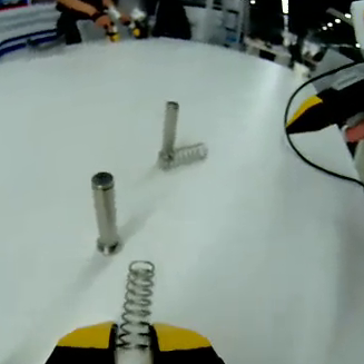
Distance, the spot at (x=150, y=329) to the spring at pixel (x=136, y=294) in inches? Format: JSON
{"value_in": 1.3}
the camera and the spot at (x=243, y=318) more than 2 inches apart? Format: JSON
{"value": true}
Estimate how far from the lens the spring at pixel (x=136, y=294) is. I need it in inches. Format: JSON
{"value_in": 4.9}
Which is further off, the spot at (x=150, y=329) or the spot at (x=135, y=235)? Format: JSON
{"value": "spot at (x=135, y=235)"}
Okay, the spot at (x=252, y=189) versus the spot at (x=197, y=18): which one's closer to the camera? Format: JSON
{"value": "spot at (x=252, y=189)"}
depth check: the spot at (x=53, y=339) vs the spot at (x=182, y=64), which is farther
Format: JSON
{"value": "spot at (x=182, y=64)"}
